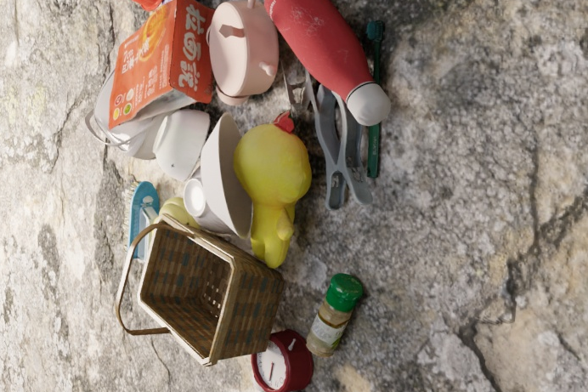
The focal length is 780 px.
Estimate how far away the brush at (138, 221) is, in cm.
134.0
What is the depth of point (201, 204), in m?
1.15
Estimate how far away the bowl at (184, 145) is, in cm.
120.0
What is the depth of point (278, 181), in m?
1.00
